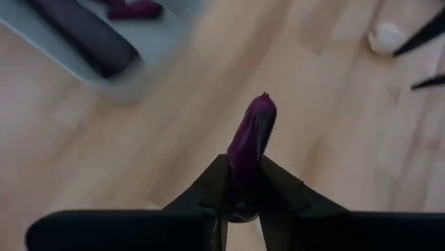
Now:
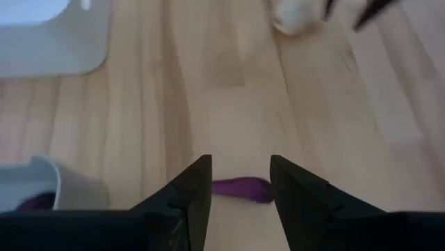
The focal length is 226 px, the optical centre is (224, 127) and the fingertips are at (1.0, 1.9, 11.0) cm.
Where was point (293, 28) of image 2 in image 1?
[380, 47]
